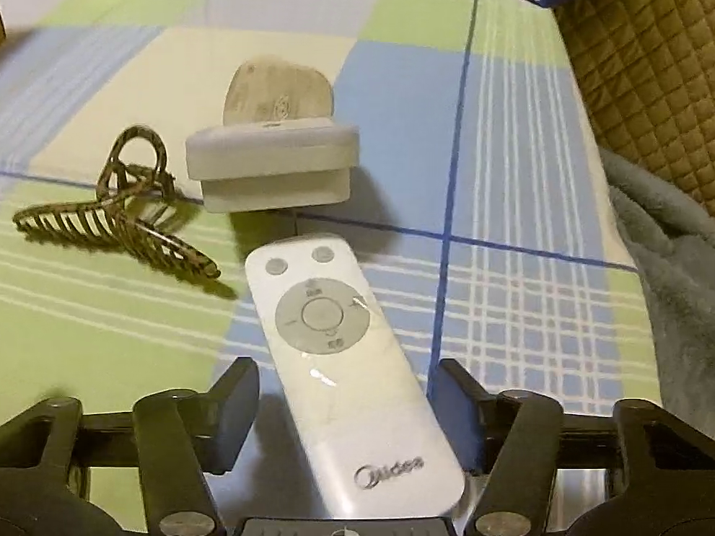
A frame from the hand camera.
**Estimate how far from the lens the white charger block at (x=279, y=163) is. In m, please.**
That's 0.186 m.

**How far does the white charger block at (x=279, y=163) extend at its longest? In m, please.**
Roughly 0.062 m.

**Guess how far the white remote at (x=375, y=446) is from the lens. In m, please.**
0.150 m from the camera.

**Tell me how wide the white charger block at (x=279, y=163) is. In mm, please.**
Maybe 31 mm.

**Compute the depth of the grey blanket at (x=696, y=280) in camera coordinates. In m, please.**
The grey blanket at (x=696, y=280) sits about 0.498 m away.

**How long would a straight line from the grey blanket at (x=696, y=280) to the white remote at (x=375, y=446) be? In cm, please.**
Roughly 51.1 cm.

